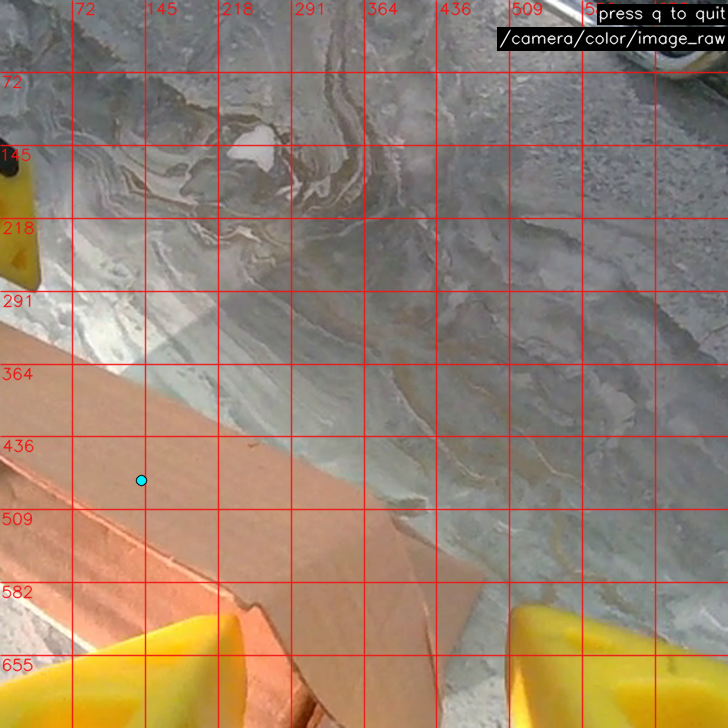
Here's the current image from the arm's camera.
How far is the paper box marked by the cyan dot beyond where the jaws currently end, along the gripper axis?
Approximately 2.3 centimetres
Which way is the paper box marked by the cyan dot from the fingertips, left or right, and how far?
3.5 centimetres to the left
